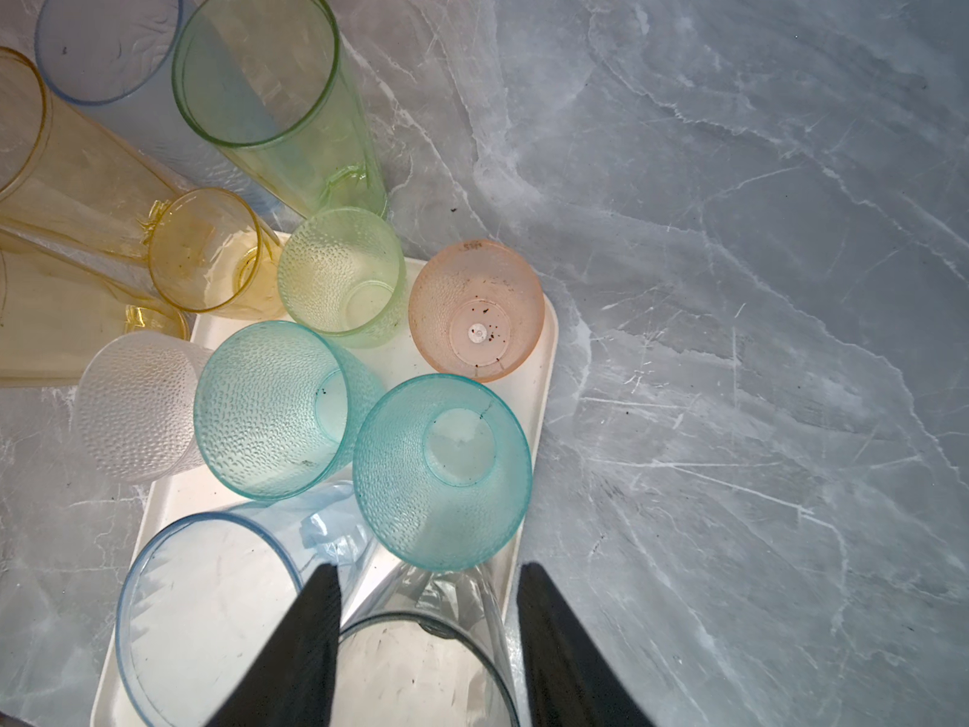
will need to grip the dimpled teal tumbler at pixel (443,475), how wide is it
Tell me briefly. Answer: 7.8 cm
Any idea how far the cream rectangular tray at pixel (189,493) is from the dimpled teal tumbler at pixel (443,475)? Tell me briefly. Answer: Roughly 23.9 cm.
Which one's further back, the dimpled teal tumbler at pixel (443,475) or the cream rectangular tray at pixel (189,493)? Tell me briefly. Answer: Probably the cream rectangular tray.
